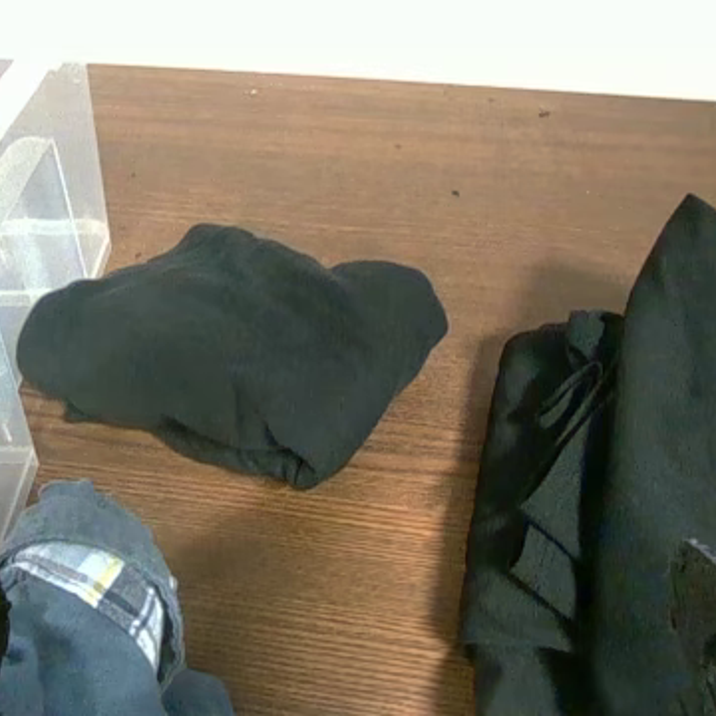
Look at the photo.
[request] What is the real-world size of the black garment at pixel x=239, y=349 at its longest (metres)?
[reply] About 0.16 m.
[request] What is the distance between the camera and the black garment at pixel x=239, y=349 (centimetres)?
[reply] Roughly 27 cm.
